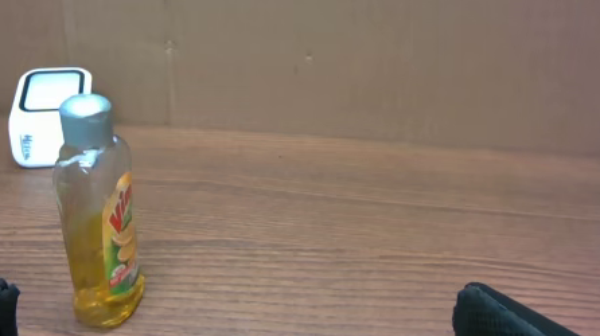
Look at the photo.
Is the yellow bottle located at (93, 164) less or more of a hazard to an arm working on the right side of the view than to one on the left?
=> Less.
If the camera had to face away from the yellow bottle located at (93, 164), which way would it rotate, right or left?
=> Right.
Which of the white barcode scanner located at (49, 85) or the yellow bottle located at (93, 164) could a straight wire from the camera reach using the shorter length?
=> The yellow bottle.
